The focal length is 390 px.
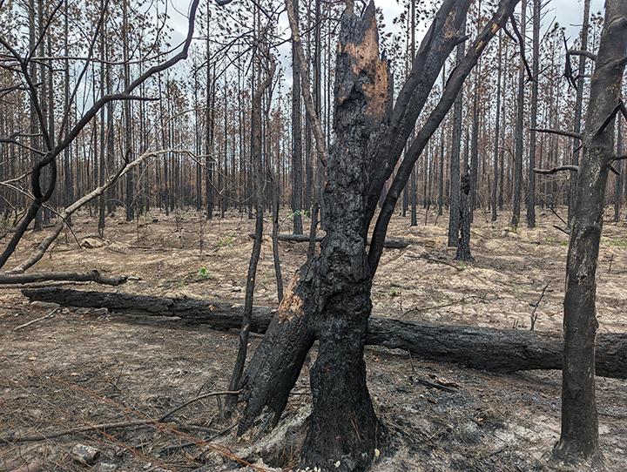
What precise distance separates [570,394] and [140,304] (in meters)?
5.31

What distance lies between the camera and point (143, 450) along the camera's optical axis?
8.48 feet

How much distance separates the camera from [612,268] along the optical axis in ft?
29.9

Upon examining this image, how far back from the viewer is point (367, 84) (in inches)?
92.0

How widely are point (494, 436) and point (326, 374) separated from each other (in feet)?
4.70

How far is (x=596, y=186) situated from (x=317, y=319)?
5.98ft

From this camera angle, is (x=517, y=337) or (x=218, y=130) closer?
(x=517, y=337)

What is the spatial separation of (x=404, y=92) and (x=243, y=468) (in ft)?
7.87

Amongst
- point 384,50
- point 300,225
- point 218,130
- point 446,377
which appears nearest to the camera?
point 384,50

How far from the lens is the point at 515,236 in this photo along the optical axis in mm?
14289

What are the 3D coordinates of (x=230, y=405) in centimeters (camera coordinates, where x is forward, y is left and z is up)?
(284, 60, -123)

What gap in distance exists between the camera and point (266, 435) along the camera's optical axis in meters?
2.63

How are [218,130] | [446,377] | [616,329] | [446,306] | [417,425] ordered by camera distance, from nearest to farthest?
[417,425] → [446,377] → [616,329] → [446,306] → [218,130]

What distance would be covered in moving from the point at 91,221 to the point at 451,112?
2045 cm

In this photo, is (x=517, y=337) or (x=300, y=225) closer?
(x=517, y=337)

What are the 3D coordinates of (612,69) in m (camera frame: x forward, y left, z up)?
(2.28, -1.74, 0.97)

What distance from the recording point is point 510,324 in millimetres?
5539

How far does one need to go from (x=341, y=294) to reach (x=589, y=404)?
164 centimetres

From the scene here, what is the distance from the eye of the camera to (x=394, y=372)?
13.3ft

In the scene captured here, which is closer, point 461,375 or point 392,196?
point 392,196

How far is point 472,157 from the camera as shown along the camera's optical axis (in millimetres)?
15711

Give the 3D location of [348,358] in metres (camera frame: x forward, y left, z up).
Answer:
(2.30, -0.21, -0.72)

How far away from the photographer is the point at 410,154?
2.38m
